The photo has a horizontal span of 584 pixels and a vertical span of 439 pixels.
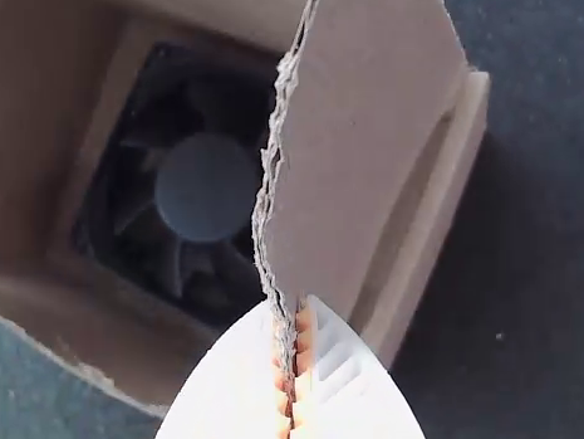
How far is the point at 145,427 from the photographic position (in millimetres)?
314

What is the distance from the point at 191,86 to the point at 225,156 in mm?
34

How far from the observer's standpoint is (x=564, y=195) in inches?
9.97

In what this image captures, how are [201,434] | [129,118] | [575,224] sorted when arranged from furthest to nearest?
1. [129,118]
2. [575,224]
3. [201,434]

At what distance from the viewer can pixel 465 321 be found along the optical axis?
267mm

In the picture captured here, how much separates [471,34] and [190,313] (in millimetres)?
165

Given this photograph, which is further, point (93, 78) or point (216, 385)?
point (93, 78)

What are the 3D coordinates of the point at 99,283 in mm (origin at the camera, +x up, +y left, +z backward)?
(-30, 89, -309)

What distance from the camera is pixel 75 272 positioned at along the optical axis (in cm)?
31.3

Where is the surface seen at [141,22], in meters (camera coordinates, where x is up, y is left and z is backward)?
(0.090, 0.069, -0.299)

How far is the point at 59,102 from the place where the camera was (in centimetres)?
28.7

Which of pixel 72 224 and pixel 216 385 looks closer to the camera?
pixel 216 385

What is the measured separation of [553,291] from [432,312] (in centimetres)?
5.0

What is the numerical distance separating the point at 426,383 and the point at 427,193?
0.106 meters

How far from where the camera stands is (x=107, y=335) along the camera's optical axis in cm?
25.4

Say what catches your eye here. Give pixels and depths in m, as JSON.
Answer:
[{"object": "fan", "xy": [189, 204], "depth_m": 0.274}]

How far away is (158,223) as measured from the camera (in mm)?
290

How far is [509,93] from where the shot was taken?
25.9 cm
